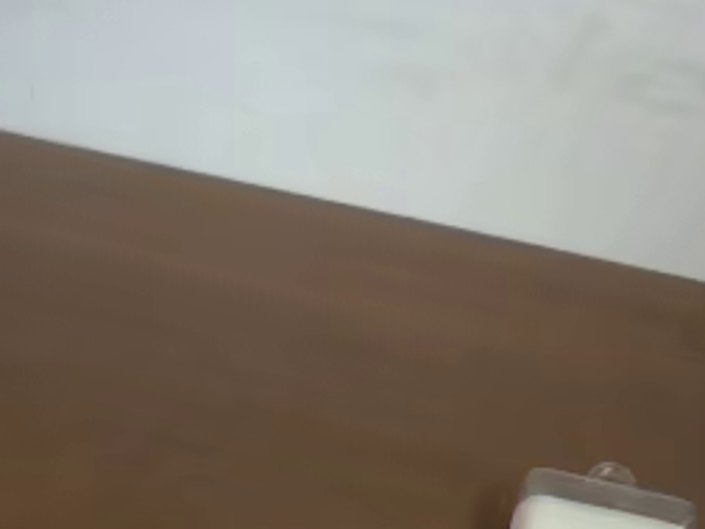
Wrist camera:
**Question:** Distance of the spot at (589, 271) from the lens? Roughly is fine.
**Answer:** 607 mm.

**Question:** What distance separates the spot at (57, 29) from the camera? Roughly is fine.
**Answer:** 652 mm.

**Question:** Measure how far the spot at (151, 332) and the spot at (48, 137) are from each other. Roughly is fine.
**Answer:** 279 mm.

